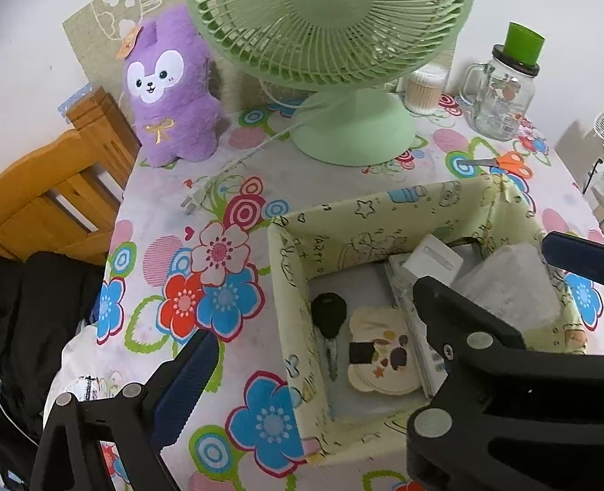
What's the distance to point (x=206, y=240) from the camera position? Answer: About 11.9 in from the camera.
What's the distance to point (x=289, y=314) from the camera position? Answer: About 6.0 in from the camera.
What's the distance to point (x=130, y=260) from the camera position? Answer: About 12.0 in from the camera.
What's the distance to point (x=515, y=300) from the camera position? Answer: About 5.2 in from the camera.
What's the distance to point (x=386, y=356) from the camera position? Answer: About 7.8 in from the camera.
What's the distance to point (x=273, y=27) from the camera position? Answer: About 6.1 in from the camera.
